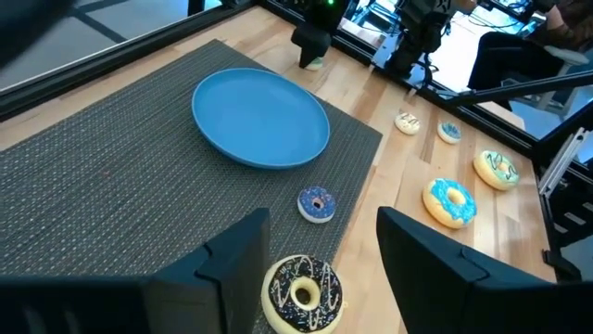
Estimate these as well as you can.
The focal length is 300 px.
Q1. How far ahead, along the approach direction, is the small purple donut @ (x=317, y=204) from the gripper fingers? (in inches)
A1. 9.9

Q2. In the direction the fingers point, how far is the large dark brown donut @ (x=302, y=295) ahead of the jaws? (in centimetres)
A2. 13.9

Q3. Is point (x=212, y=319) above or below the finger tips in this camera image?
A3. below

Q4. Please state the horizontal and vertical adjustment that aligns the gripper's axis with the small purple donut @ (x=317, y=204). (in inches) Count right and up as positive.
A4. [0.5, -4.7]

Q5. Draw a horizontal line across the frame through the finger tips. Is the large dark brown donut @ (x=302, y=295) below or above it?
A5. below

